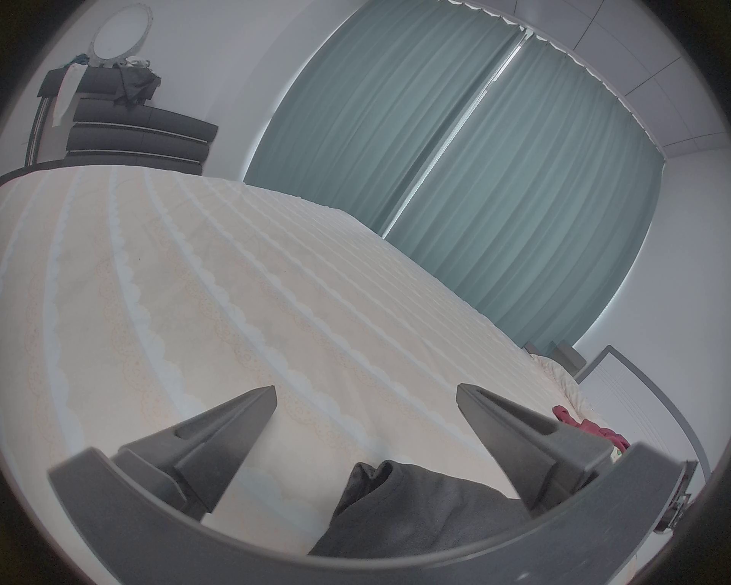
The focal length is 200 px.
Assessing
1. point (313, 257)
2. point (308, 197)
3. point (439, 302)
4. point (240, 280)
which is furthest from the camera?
point (308, 197)

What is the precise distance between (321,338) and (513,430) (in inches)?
7.28

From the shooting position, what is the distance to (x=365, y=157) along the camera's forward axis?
1.307 m

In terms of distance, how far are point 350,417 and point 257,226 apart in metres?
0.355

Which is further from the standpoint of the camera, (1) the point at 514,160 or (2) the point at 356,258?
(1) the point at 514,160

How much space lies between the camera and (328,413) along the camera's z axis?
13.9cm

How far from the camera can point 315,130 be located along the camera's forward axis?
4.461 ft

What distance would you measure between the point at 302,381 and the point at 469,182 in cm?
148.4

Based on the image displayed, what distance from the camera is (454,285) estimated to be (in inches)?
52.85

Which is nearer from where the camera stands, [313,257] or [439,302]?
[313,257]

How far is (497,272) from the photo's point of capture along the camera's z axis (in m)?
1.218

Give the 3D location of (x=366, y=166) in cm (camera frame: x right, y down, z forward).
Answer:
(1.3, -93.9, 132.2)

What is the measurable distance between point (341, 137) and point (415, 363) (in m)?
1.712

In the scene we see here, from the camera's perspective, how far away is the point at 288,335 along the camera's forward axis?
18.2 centimetres

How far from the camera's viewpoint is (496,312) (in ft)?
4.205

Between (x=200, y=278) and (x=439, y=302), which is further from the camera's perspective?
(x=439, y=302)

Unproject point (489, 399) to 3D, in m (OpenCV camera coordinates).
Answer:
(0.054, 0.046, 0.070)

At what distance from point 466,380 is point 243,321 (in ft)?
1.128

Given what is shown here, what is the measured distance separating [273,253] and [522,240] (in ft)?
4.917

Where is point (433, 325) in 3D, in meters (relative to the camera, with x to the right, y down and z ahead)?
(0.156, 0.077, 0.430)

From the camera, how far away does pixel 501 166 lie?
1024 mm

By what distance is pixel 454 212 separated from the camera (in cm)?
122.0

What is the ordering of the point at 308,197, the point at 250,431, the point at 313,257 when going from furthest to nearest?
the point at 308,197 → the point at 313,257 → the point at 250,431
